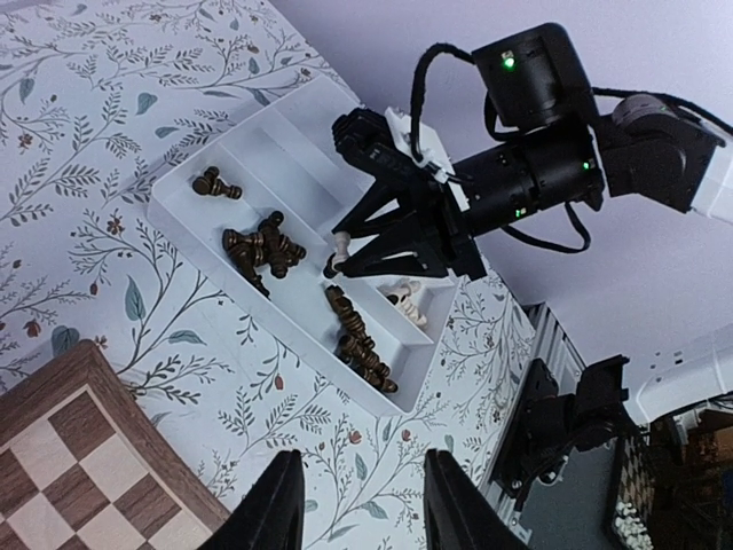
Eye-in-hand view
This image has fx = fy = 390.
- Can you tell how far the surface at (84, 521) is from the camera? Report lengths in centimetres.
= 14.6
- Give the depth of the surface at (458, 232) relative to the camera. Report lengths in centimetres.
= 24.3
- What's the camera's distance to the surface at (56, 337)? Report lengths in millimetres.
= 196
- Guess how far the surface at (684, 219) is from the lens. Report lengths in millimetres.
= 416
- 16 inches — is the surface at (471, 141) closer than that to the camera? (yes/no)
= No
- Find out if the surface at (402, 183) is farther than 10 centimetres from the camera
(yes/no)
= Yes
